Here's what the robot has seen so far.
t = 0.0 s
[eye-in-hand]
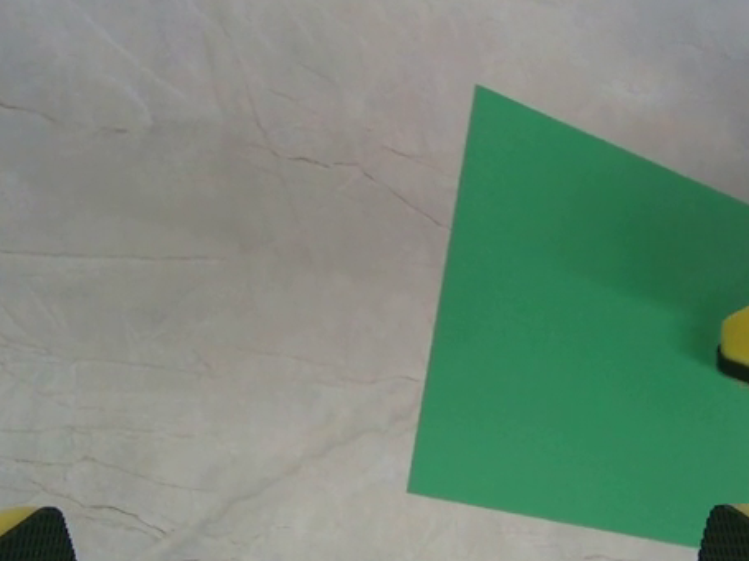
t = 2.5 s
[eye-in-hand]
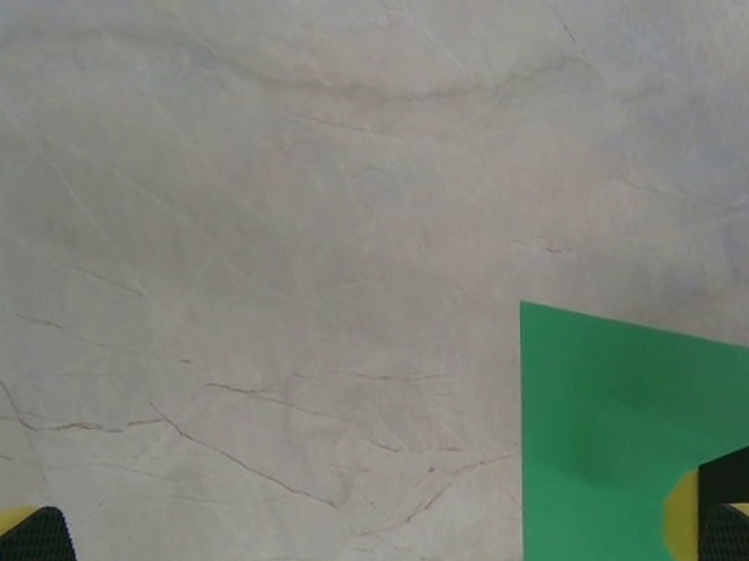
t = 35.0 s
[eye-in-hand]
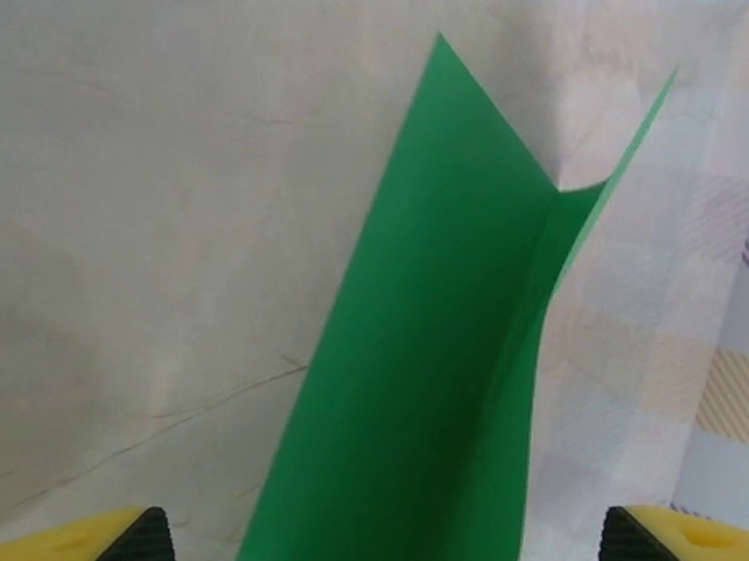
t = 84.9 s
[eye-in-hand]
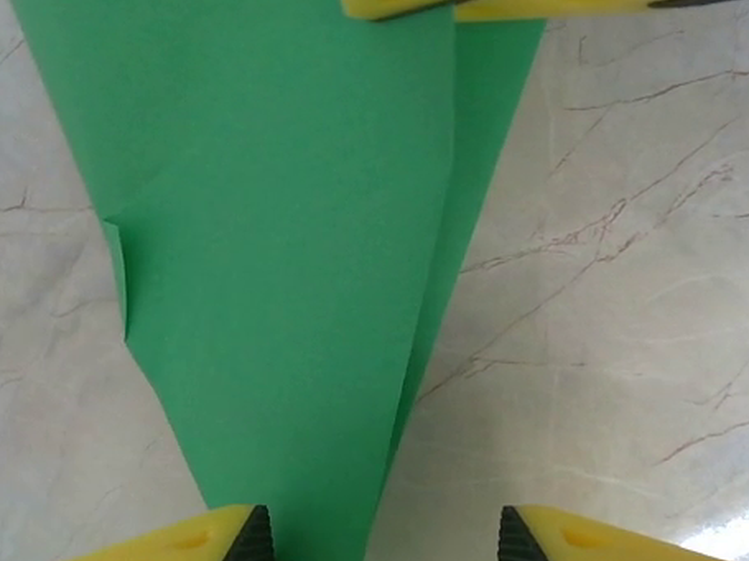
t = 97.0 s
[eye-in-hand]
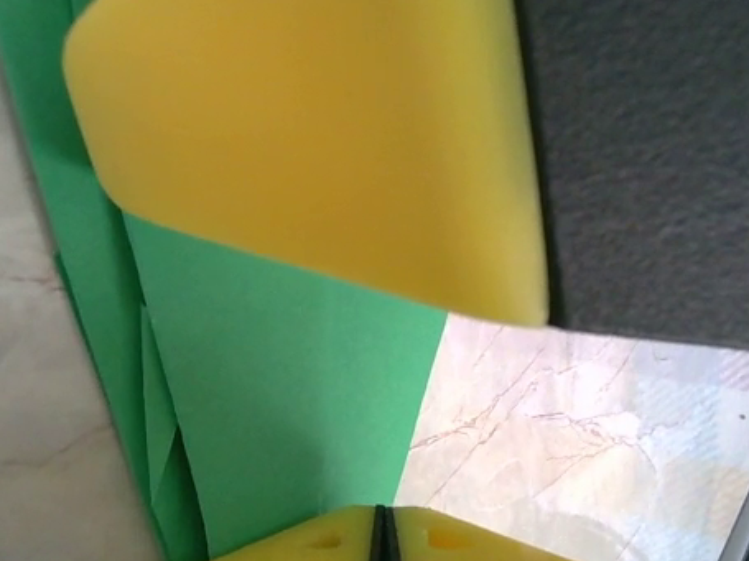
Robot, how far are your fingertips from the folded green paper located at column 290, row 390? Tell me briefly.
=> Around 0.027 m to the folded green paper located at column 290, row 390.
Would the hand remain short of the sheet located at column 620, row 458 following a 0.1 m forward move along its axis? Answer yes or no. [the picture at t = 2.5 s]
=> yes
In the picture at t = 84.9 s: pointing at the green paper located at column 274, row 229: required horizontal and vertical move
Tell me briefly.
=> 0.018 m to the left and 0.035 m up should do it.
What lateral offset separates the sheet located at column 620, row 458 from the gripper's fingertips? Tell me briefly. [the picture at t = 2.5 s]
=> For the sheet located at column 620, row 458: 0.101 m to the right.
